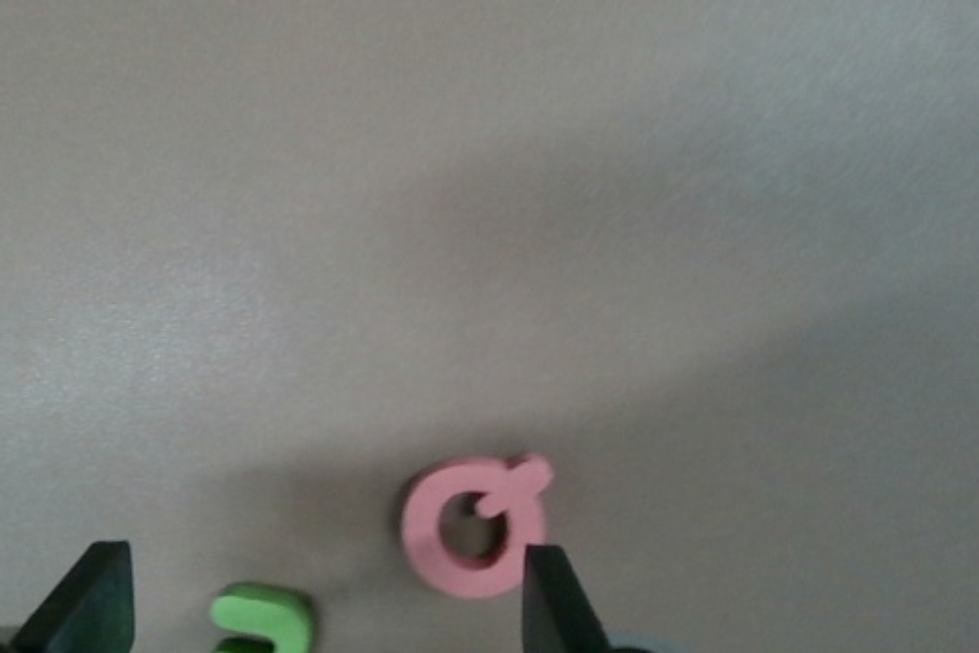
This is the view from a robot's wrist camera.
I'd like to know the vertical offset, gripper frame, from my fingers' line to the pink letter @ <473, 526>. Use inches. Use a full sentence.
Seen from the wrist camera, the pink letter @ <473, 526> sits off the gripper axis vertically, at 0.2 inches up.

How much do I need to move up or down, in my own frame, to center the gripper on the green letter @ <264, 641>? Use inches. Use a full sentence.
Seen from the wrist camera, the green letter @ <264, 641> sits off the gripper axis vertically, at 1.1 inches down.

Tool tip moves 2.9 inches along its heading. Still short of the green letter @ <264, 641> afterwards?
no

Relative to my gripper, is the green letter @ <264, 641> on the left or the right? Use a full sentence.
To grasp the green letter @ <264, 641>, the jaws have to slide left.

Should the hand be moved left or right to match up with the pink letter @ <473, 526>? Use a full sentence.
With respect to the fingers, the pink letter @ <473, 526> is located on the right.

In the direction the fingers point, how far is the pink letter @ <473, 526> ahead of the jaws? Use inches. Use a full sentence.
The forward distance from the fingertips along the approach axis to the pink letter @ <473, 526> is 1.1 inches.

